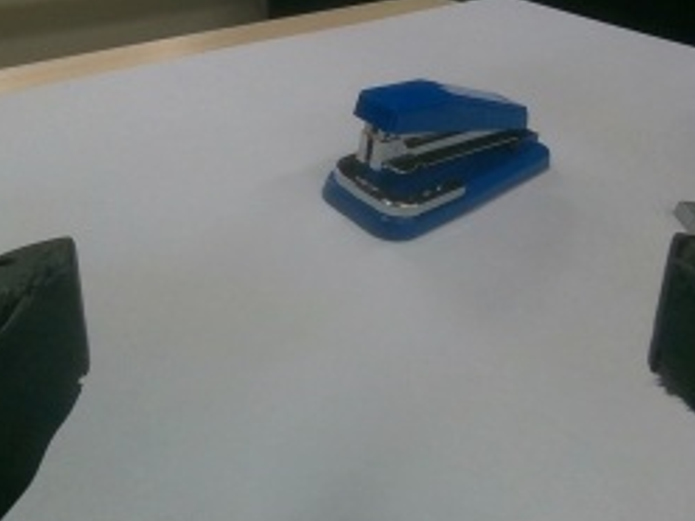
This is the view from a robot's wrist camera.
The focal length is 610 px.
Panning which way, right or left, would be sensible if you want the blue stapler centred in the shot?
=> right
Does the blue stapler appear somewhere other than left of the photo's centre?
=> yes
